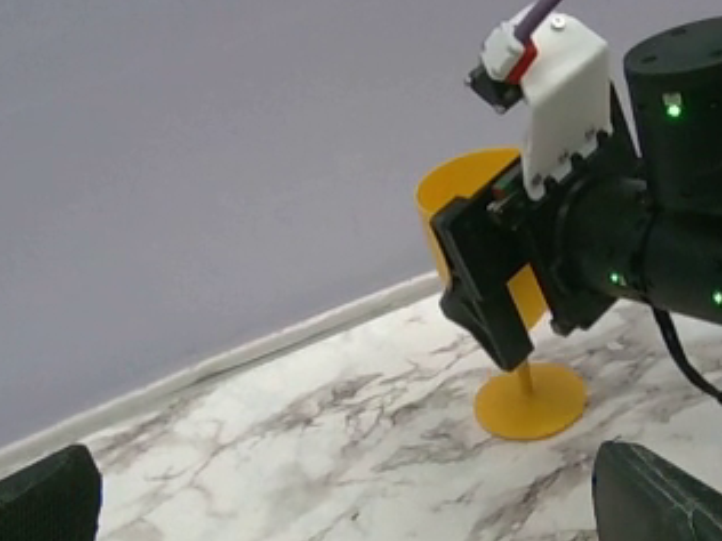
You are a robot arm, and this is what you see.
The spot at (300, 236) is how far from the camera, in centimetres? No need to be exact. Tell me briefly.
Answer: Measured from the camera, the spot at (300, 236) is 72 centimetres away.
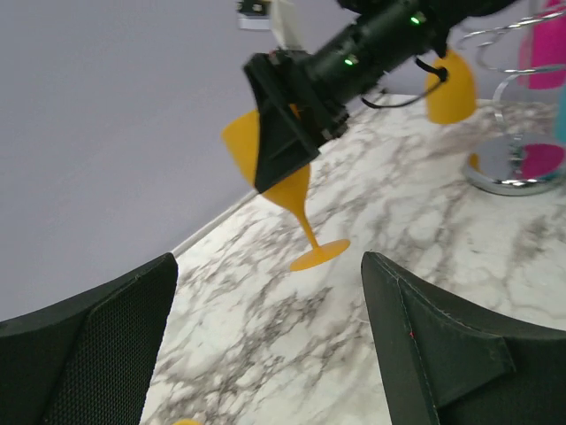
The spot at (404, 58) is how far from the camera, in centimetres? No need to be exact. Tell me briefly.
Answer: Measured from the camera, the spot at (404, 58) is 29 centimetres away.
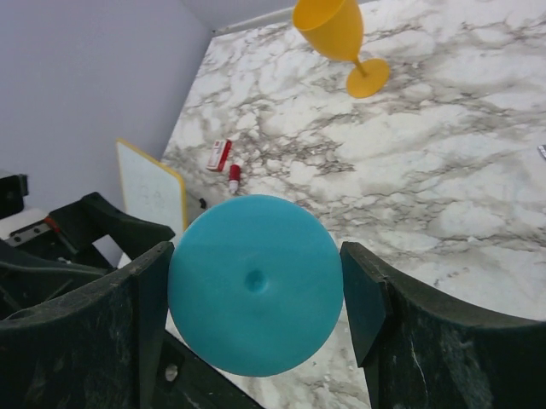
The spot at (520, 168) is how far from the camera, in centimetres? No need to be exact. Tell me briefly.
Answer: Measured from the camera, the spot at (520, 168) is 38 centimetres away.
